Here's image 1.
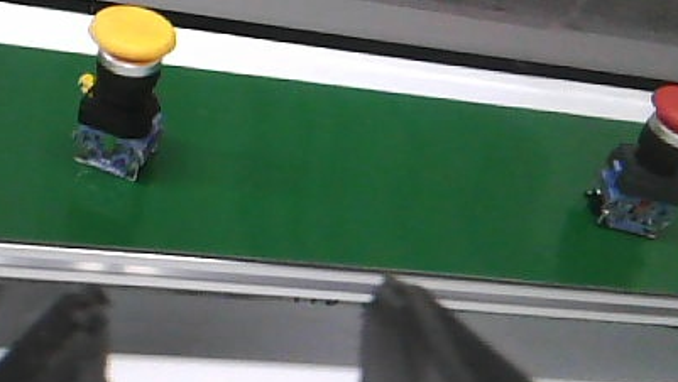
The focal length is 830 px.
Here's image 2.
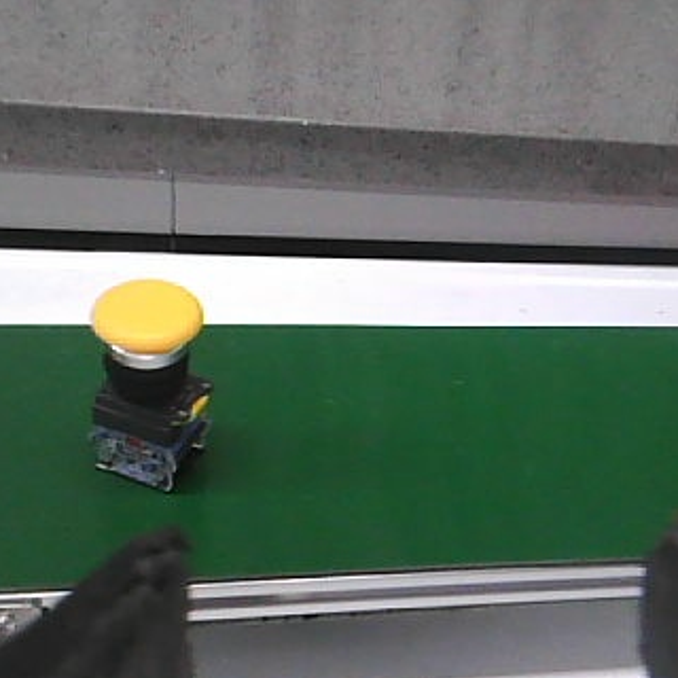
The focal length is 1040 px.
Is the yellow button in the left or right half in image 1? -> left
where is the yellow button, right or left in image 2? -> left
